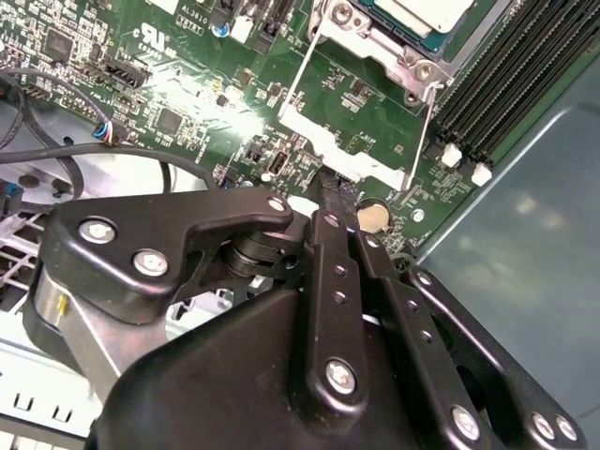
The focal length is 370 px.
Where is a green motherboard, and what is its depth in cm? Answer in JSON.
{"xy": [202, 97], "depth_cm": 18.6}
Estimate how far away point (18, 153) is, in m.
0.18
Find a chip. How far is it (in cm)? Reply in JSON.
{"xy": [170, 121], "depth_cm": 19.2}
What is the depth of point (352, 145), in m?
0.20
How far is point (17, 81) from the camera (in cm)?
17.9
